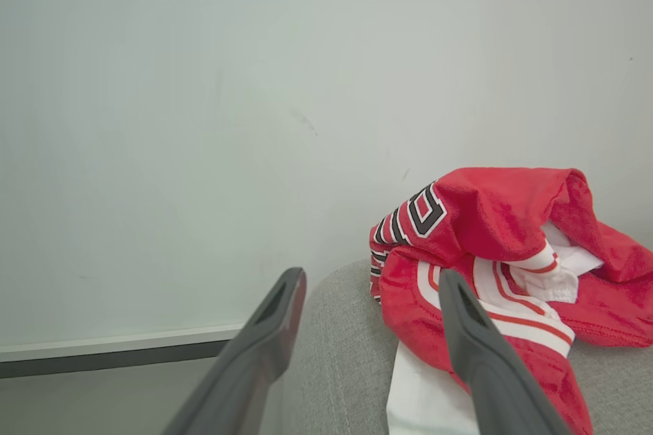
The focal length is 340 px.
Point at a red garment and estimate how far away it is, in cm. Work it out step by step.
Location: (465, 228)
Edge pixels: (412, 197), (602, 345)
Span in pixels = √((602 - 412)² + (345 - 197)²) = 241 px
Physical span ≈ 14.6 cm
Depth = focal length × physical span / span in pixels = 340 × 14.6 / 241 = 20.6 cm
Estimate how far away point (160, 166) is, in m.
0.461
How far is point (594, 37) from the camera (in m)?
0.501
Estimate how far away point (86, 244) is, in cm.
48.7
